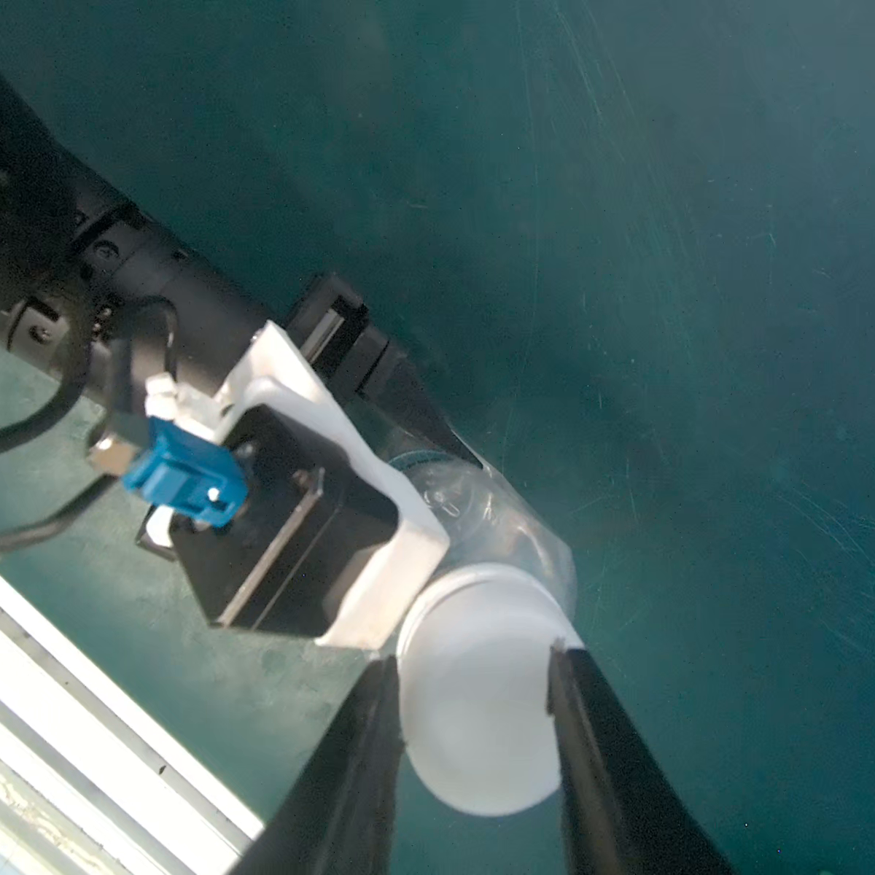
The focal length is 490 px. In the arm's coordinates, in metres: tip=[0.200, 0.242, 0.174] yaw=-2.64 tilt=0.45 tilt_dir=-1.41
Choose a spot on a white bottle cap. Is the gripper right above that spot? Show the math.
White bottle cap: at (479, 695)
Spot straight below the gripper: (463, 682)
Gap right in the image ≈ 0.003 m
Gap up in the image ≈ -0.003 m
Image right, in the arm's axes = (cos(yaw), sin(yaw)) = (cos(-2.64), sin(-2.64)) = (-0.877, -0.481)
Image up, in the arm's axes = (-sin(yaw), cos(yaw)) = (0.481, -0.877)
Move = gap right * image right + gap up * image up = 0.003 * (-0.877, -0.481) + (-0.003) * (0.481, -0.877) = (-0.004, 0.001) m
Goal = tip + move = (0.200, 0.242) + (-0.004, 0.001) = (0.196, 0.243) m
Length of the move = sqrt((-0.004)^2 + 0.001^2) = 0.004 m
Lined up (within 0.02 m)? 0.004 < 0.02, so yes
